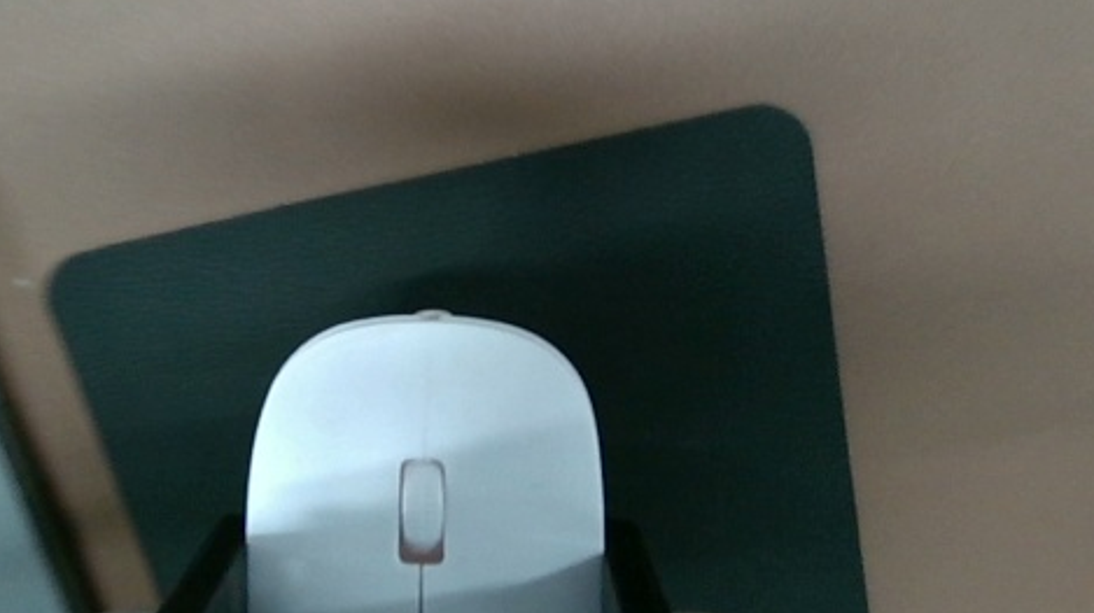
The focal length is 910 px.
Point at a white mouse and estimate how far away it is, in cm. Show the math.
Position in the image: (425, 502)
Opposite edges: (248, 541), (602, 541)
Span in the image = 602 - 248 = 354 px
Real span ~ 5.7 cm
Distance = focal length * real span / span in the image = 910 * 5.7 / 354 = 14.7 cm
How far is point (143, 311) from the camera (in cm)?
19.2
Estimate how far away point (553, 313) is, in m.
0.192
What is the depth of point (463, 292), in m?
0.190
